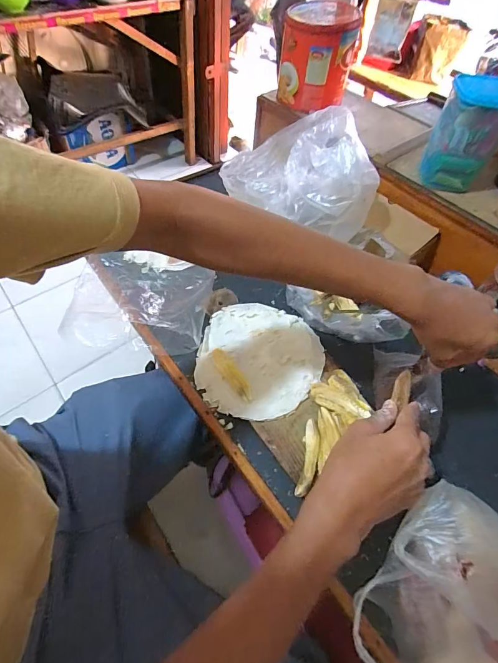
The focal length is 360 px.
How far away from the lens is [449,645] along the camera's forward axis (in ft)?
1.244

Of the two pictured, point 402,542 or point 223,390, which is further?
point 223,390

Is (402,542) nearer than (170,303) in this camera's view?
Yes

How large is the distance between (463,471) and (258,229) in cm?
45.9

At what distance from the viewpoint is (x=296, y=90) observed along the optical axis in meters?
0.688

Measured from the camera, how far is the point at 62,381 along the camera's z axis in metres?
1.155

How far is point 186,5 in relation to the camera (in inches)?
46.51

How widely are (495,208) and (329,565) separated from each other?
1.864 feet

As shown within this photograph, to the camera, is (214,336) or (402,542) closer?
(402,542)

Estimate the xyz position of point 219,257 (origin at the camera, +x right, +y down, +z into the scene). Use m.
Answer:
(-0.026, -0.067, 0.307)

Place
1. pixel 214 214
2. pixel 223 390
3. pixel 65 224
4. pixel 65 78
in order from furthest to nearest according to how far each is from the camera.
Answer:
pixel 65 78 → pixel 223 390 → pixel 214 214 → pixel 65 224

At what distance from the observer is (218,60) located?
4.790ft

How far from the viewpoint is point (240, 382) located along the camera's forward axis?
52.1 cm

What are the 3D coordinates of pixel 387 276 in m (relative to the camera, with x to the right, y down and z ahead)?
(0.128, -0.052, 0.327)

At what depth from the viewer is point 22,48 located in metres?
1.375

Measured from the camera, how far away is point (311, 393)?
0.525 meters

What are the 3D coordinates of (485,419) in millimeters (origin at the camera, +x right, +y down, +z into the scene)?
(344, 124, 541)

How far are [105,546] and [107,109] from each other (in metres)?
1.697

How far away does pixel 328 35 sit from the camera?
59.9 cm

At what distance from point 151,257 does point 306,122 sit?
372mm

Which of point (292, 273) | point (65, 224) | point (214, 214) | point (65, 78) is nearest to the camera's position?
point (65, 224)

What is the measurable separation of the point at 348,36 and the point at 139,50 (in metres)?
1.324

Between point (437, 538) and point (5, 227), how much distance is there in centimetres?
44.0
